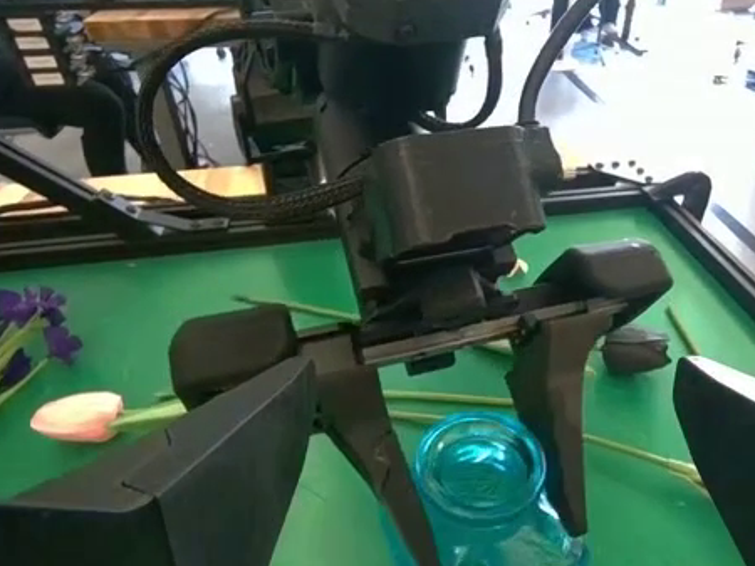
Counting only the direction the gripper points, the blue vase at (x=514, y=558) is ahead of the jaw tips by 0.05 meters.
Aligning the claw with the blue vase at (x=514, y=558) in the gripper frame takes 0.01 meters to the right and 0.10 meters down.
